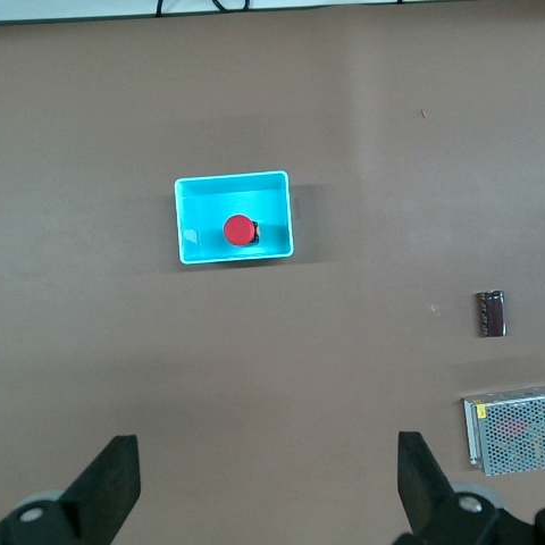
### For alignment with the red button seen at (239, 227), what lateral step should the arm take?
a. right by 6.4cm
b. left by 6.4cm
b

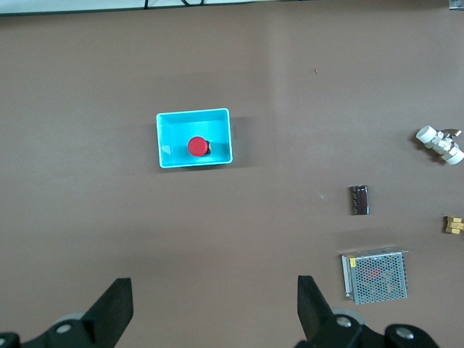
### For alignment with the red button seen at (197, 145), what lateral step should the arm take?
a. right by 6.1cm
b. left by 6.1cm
b

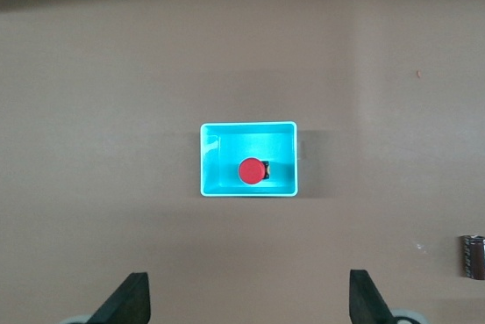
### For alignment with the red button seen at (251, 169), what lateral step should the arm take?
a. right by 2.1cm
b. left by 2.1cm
b

